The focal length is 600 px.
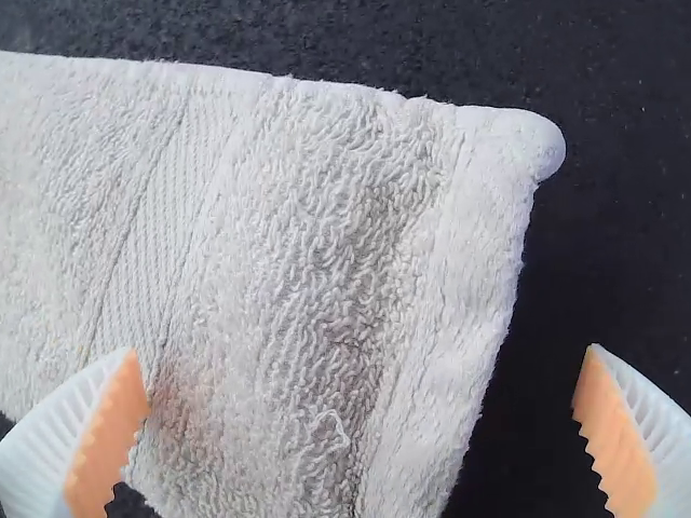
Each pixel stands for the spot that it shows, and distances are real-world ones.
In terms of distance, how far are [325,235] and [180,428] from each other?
0.195 feet

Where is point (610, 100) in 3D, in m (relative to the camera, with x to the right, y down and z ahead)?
(0.065, -0.044, 0.133)

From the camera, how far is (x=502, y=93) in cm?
13.9

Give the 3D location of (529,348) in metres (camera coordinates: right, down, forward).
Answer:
(0.040, 0.017, 0.130)

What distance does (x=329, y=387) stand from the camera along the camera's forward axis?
129mm

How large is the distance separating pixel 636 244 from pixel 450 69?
2.52 inches

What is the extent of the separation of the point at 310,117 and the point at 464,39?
0.153 feet

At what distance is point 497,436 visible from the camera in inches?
5.05

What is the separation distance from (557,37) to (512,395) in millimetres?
93

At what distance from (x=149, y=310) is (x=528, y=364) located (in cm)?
9.3

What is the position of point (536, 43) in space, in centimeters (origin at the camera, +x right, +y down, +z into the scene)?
(4.8, -6.0, 13.9)

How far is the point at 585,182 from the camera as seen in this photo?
0.13 m

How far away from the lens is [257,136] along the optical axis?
0.468 feet

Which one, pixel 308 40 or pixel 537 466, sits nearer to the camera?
pixel 537 466

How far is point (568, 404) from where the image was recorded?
0.13 m

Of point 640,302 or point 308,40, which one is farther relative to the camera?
point 308,40

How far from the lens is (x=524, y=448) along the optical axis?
12.6 centimetres

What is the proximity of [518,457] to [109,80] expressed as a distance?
0.502 ft

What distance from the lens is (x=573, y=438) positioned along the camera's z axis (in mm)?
124

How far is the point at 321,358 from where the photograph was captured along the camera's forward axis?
0.426ft
